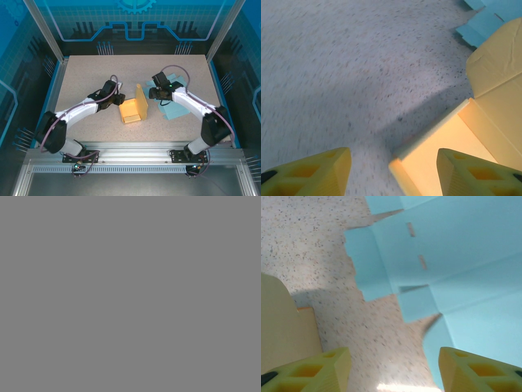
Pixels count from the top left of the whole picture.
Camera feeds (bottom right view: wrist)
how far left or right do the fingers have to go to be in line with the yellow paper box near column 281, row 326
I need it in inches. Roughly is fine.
4 in to the left
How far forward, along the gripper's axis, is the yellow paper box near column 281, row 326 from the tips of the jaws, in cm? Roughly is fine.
5 cm
